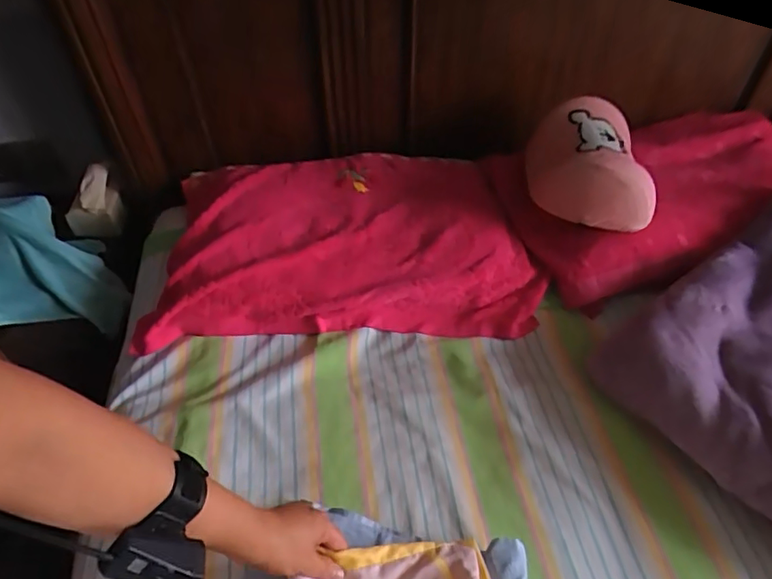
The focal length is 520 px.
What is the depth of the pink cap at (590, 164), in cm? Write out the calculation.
Edge pixels: (590, 96), (590, 226)
Real span ≈ 22.6 cm
Span in pixels = 226 - 96 = 130 px
Depth = focal length × real span / span in pixels = 520 × 22.6 / 130 = 90.4 cm
